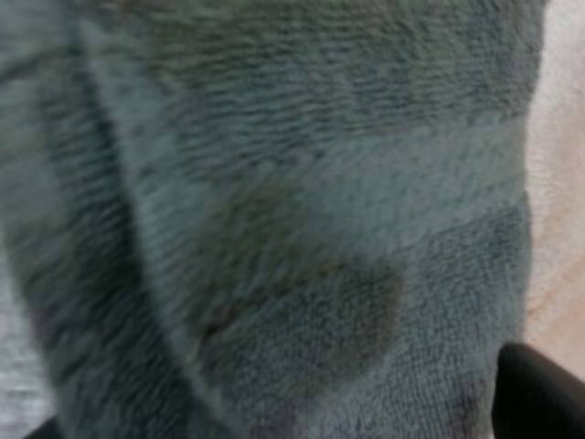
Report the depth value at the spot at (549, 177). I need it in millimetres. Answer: 230 mm
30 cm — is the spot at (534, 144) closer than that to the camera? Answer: yes
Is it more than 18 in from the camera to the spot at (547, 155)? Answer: no
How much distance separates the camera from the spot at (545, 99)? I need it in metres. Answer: 0.210 m
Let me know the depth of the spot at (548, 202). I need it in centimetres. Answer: 23.4 cm
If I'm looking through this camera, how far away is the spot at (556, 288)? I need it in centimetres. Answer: 26.2 cm
